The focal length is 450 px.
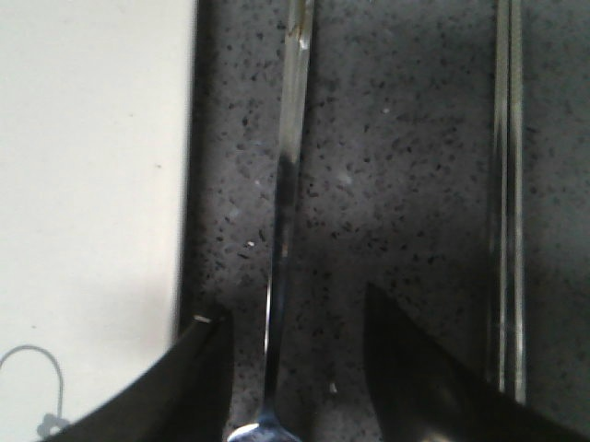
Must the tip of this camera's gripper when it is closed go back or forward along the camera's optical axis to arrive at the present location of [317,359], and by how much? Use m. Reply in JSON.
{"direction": "forward", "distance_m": 0.032}

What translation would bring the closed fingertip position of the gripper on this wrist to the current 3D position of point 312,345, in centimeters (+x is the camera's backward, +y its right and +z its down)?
(-3.2, 0.4, 1.2)

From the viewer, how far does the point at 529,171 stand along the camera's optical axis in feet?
0.481

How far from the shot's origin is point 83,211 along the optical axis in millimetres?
149

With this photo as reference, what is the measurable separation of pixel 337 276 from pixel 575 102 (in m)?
0.094

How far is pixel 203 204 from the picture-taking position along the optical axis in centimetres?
15.0

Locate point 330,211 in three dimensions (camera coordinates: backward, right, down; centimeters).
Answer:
(-14.8, 1.3, 0.0)

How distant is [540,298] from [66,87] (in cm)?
16.7

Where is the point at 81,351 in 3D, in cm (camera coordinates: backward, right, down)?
(-15.0, -6.9, 4.6)

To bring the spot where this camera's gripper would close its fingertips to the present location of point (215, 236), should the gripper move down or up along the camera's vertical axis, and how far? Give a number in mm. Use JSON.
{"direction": "up", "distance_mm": 23}

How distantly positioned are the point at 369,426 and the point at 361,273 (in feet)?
0.163

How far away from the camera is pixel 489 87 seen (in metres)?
0.147

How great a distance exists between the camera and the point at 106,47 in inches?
5.86

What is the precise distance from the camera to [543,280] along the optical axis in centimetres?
14.6

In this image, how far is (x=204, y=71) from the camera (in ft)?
0.492

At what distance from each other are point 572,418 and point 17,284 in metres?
0.184

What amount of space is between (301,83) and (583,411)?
139 millimetres

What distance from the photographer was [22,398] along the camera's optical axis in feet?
0.493

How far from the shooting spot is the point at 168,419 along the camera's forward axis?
6.7cm

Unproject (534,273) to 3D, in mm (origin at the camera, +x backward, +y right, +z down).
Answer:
(-146, 77, 20)

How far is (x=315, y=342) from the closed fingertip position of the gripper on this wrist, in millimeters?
34

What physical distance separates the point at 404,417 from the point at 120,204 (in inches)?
4.24
